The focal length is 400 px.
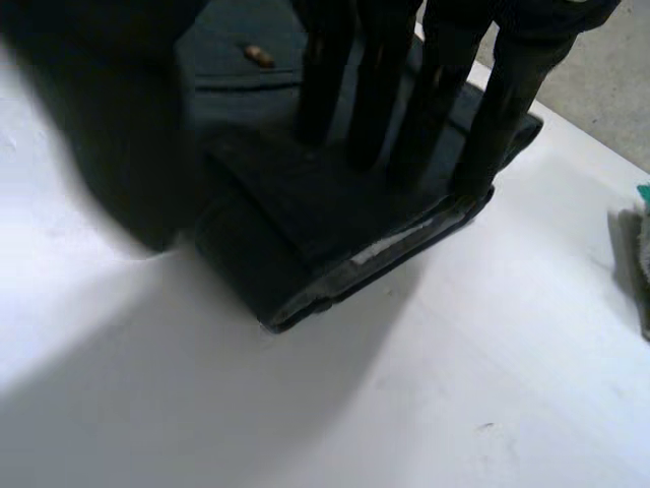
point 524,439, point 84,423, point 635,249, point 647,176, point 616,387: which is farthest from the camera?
point 647,176

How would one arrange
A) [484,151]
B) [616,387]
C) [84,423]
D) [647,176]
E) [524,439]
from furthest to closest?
[647,176] → [616,387] → [524,439] → [484,151] → [84,423]

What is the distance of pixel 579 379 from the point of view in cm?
18.9

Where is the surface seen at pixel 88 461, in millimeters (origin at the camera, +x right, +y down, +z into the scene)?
(-56, 53, 96)

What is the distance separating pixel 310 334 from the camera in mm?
146

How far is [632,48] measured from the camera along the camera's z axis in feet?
1.680

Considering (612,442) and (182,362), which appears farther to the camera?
(612,442)

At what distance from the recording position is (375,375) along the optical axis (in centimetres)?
14.5

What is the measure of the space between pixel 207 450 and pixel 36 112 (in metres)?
0.154

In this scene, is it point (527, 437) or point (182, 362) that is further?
point (527, 437)

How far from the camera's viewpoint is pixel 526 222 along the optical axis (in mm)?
281

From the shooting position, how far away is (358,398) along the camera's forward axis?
0.136 metres

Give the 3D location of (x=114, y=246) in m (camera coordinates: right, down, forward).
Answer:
(-0.072, 0.002, 0.138)

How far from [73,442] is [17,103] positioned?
0.144 m

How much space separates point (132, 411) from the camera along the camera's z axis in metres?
0.107

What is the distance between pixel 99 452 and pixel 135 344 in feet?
0.099

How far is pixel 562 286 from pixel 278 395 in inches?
7.77

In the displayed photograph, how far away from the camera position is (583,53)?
539mm

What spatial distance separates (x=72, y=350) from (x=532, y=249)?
0.832 feet

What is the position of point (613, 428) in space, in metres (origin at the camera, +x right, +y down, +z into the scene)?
(0.129, 0.083, 0.175)

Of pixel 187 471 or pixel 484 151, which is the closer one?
pixel 187 471

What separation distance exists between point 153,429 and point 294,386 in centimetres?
4.3

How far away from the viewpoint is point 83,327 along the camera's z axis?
0.116 m
